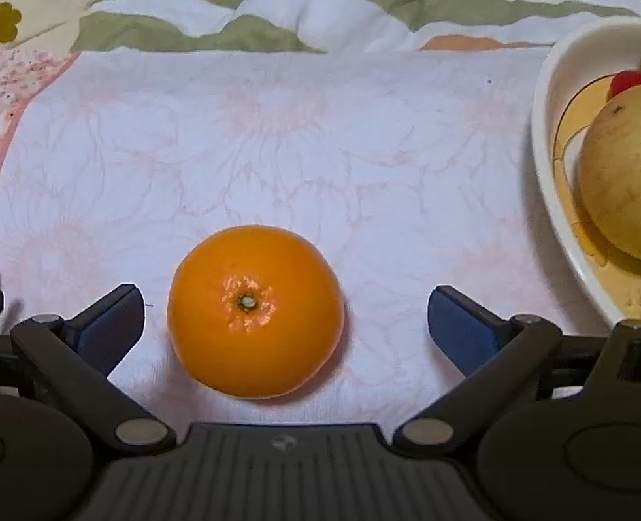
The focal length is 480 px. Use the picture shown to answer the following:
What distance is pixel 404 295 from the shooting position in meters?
0.190

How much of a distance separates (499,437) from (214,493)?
3.6 centimetres

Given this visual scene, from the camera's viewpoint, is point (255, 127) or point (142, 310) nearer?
point (142, 310)

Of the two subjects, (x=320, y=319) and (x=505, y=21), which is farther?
(x=505, y=21)

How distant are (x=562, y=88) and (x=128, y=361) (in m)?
0.226

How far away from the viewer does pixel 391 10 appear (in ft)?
1.543

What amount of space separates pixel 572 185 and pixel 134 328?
0.186 metres

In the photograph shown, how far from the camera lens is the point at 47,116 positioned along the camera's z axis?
22.5cm

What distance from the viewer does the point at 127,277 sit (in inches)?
7.63

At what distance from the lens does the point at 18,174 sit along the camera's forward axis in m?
0.213

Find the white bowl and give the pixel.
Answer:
[553,138]

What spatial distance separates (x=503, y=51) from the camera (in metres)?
0.255

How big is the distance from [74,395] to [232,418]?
0.113 meters

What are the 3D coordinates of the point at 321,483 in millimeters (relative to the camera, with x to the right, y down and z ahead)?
(0, 26, 53)

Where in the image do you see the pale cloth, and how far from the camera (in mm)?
(276, 138), 217 mm

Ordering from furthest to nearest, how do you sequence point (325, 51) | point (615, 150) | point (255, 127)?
point (325, 51) → point (255, 127) → point (615, 150)

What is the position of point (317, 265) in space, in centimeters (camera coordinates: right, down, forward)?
(-0.1, 0.2, 15.5)

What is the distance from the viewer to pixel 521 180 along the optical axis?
8.12 inches

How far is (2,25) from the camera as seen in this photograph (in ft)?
1.578
